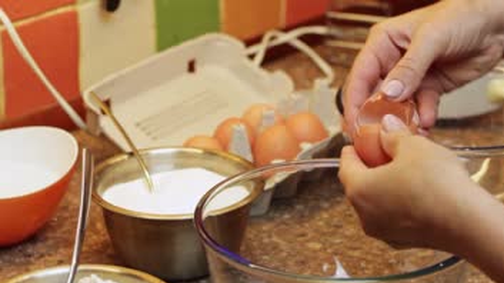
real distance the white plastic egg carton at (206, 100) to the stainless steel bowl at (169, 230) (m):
0.3
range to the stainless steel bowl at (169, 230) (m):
1.4
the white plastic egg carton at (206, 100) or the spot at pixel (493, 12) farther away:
white plastic egg carton at (206, 100)
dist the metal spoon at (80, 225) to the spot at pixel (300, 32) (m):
0.6
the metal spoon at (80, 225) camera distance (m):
1.3
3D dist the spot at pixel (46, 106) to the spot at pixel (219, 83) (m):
0.2
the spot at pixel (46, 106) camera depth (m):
1.6
